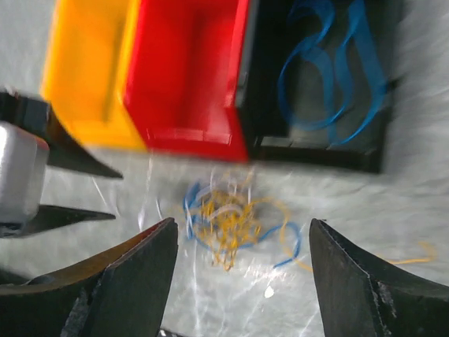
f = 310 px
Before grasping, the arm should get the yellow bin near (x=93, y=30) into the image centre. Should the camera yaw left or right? Left
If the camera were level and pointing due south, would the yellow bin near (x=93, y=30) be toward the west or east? East
